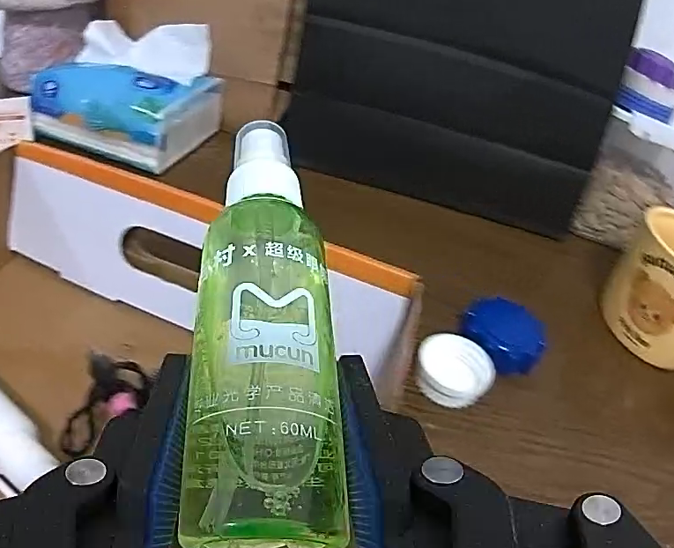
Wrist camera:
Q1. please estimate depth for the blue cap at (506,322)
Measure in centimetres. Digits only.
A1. 30.8

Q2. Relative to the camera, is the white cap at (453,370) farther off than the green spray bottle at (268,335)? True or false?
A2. true

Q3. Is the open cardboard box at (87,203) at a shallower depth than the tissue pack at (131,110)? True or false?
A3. true

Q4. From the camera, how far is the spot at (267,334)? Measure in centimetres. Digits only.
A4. 10.4

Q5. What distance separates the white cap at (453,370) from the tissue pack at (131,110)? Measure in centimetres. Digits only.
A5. 28.0

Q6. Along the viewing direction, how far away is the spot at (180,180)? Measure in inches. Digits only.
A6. 15.4

